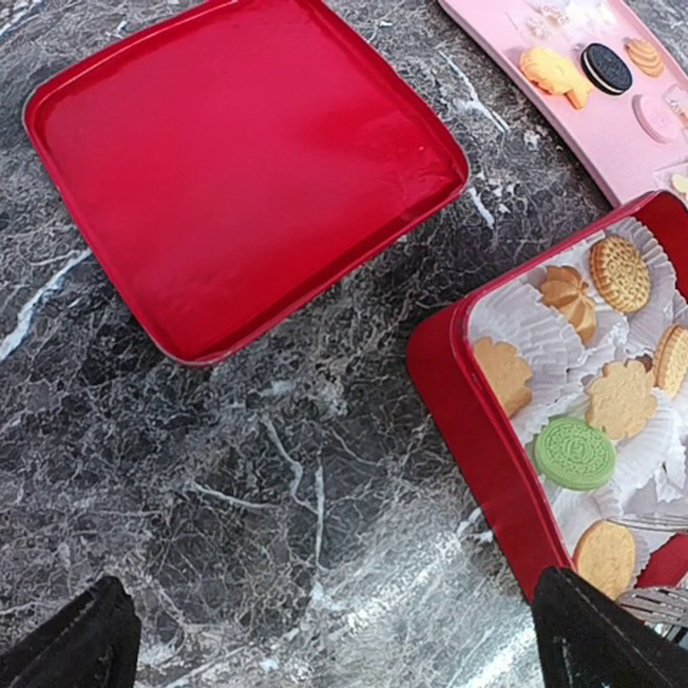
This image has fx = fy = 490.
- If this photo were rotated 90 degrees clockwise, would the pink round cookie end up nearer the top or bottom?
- bottom
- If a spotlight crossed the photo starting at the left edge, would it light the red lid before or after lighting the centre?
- before
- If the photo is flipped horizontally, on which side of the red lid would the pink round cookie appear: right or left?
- left
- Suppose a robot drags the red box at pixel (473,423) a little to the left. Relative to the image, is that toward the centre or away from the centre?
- toward the centre
